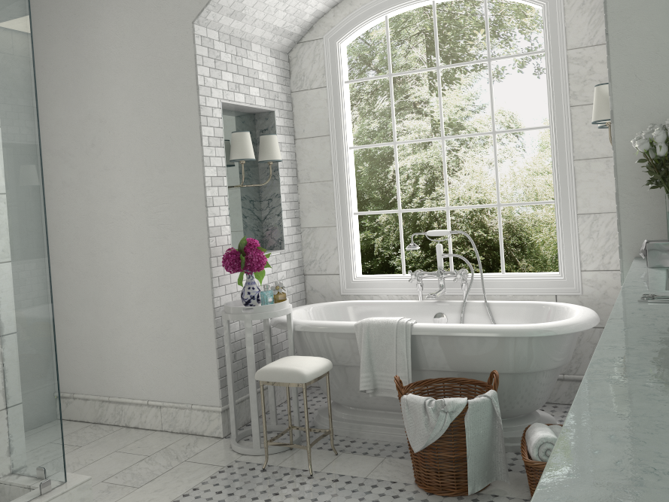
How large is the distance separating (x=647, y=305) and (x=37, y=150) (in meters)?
2.83

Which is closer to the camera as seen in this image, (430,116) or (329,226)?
(329,226)

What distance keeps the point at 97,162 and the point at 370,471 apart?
285 cm

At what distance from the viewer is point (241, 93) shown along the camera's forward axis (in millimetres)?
4781

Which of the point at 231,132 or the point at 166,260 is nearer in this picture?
the point at 166,260

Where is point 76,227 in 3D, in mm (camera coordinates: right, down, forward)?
(-1903, -174, 4940)

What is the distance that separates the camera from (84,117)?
15.8 ft

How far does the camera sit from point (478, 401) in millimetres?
3334

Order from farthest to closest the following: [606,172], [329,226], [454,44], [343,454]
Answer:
[454,44] → [329,226] → [606,172] → [343,454]

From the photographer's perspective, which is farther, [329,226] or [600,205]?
[329,226]

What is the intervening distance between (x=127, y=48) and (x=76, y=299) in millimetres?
1876

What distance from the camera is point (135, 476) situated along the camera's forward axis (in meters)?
3.99

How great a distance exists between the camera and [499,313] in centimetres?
451

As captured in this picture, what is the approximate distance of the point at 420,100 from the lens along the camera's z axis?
10170mm

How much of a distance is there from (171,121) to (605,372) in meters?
3.68

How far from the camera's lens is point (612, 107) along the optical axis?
3.22m

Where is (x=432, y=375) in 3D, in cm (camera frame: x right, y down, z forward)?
(59, 74, 403)

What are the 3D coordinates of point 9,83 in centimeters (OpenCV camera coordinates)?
(-156, -81, 318)

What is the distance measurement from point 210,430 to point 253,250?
49.6 inches

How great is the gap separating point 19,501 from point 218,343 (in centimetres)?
154

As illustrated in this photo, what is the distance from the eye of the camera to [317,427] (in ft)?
14.9

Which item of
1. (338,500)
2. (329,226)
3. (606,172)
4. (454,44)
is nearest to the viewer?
(338,500)

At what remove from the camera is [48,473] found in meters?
3.37
